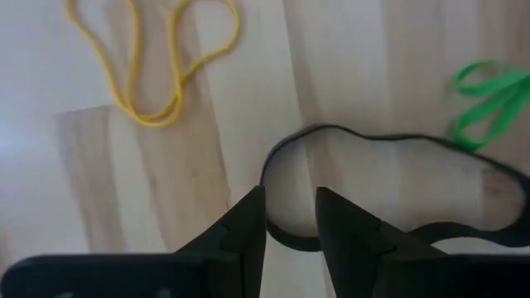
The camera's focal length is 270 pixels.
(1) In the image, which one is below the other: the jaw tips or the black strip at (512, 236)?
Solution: the black strip at (512, 236)
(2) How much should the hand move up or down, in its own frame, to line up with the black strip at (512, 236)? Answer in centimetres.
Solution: 3.8 centimetres down
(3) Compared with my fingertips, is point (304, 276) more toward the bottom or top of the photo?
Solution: bottom
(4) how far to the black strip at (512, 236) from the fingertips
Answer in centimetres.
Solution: 13.2 centimetres
